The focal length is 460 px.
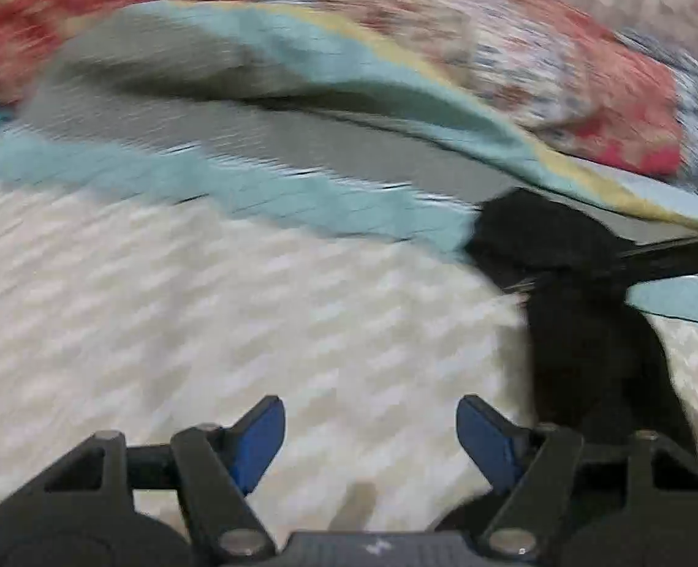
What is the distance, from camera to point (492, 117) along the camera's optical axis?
495 millimetres

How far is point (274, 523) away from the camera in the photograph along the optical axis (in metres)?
0.198

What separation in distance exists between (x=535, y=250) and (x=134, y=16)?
560mm

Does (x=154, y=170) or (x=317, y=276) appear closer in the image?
(x=317, y=276)

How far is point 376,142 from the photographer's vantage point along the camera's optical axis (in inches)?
19.16

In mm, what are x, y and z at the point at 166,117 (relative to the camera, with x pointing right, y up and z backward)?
(-209, 189, -468)

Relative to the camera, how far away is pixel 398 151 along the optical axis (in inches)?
18.92

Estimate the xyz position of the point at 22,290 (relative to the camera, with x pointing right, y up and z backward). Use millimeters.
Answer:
(-240, -2, -274)

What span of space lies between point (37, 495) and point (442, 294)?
30.6 cm

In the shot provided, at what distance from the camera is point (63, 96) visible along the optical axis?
43.5cm

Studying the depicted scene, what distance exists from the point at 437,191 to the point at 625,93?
36.5 cm

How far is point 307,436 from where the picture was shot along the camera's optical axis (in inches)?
9.29

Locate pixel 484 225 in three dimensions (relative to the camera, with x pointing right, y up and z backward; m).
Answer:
(0.119, 0.053, -0.393)

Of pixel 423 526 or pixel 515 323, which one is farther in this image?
pixel 515 323

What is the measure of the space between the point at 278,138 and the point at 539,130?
328 mm

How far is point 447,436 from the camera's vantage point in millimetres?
251

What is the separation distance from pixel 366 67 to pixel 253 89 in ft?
0.445

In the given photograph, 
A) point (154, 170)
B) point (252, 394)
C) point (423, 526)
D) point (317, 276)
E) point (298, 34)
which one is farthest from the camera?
point (298, 34)

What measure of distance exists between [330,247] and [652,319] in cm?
31.2

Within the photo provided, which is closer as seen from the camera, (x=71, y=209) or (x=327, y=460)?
(x=327, y=460)

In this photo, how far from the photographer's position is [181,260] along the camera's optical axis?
319 mm

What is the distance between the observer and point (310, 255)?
34.9 cm

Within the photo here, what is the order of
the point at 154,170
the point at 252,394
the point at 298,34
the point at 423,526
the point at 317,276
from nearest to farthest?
the point at 423,526, the point at 252,394, the point at 317,276, the point at 154,170, the point at 298,34
